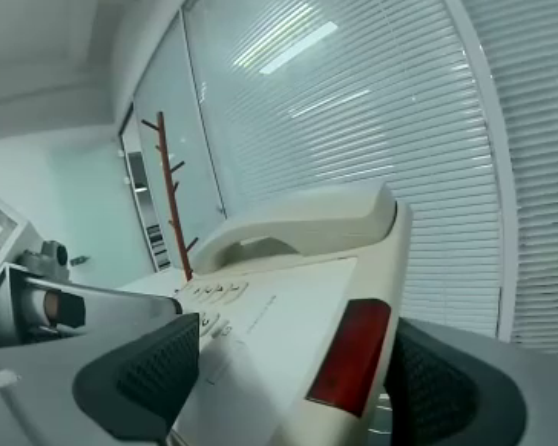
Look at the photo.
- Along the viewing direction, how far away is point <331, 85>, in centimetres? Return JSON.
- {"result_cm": 65.6}
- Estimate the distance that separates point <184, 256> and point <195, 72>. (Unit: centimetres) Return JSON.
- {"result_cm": 103.2}
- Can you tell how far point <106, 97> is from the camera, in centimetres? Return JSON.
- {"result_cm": 262.2}
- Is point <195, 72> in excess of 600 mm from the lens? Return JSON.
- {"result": true}
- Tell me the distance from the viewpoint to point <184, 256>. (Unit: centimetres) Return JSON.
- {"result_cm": 121.0}
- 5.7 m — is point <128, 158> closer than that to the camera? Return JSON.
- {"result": true}
